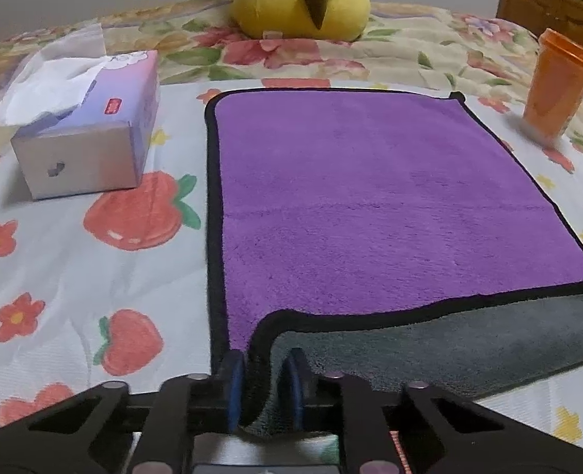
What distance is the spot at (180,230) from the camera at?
Around 234 millimeters.

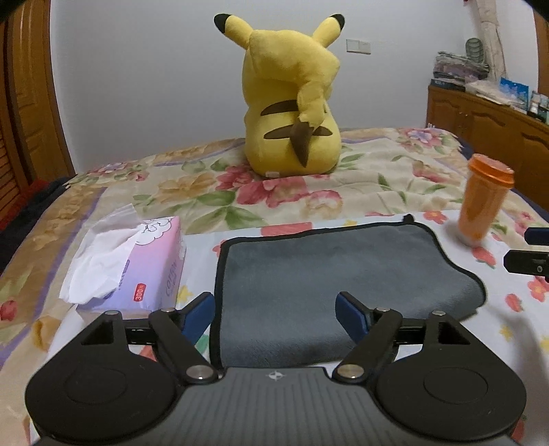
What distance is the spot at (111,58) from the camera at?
Around 1001 millimeters.

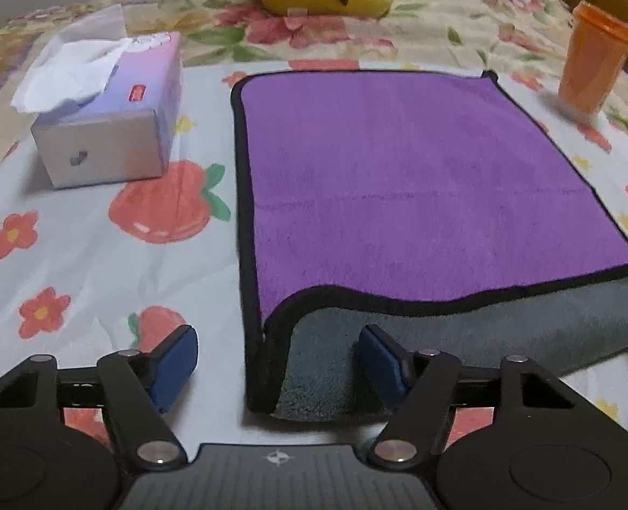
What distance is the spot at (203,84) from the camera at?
Around 355 millimeters.

